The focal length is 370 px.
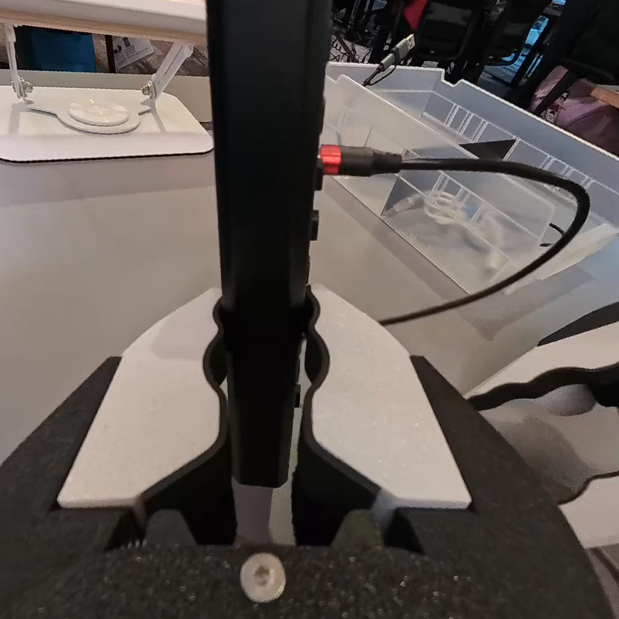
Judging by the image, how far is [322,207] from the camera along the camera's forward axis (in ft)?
1.32

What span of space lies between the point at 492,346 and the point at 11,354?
344 mm

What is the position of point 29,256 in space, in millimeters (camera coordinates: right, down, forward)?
(-203, -37, 246)

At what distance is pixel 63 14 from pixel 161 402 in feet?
1.06

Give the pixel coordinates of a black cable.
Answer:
(582, 206)

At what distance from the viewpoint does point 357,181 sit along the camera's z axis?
427mm

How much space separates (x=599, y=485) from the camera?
0.18 m

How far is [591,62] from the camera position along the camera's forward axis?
1.66 meters

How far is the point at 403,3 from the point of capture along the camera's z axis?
2485 millimetres

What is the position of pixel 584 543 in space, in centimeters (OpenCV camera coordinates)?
(11.5, 10.1, 17.2)

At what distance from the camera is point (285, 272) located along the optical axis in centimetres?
9.8

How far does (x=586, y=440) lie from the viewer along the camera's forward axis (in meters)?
0.28

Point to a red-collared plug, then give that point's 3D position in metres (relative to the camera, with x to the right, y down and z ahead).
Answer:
(332, 160), at (0.005, -0.040, 0.104)

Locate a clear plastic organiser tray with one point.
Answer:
[512, 198]

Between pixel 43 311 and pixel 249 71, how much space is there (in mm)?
222

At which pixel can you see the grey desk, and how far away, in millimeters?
(18, 284), 228 millimeters

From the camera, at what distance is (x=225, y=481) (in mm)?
76

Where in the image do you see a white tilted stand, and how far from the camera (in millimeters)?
[89,125], 374 millimeters

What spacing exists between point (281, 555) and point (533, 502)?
0.04 meters

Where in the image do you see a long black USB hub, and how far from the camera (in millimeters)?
[265,164], 83 millimeters
